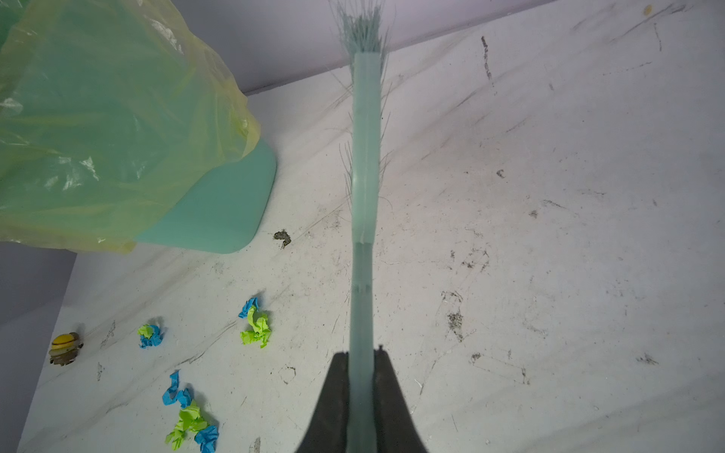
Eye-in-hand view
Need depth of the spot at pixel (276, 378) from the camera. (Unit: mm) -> approximately 326 mm
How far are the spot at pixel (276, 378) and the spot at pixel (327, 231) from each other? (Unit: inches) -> approximately 7.4 in
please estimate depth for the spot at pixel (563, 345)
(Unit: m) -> approximately 0.242 m
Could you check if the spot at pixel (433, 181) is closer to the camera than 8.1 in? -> no
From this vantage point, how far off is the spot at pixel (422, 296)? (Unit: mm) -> approximately 294 mm
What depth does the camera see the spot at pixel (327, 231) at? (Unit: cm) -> approximately 35.8 cm
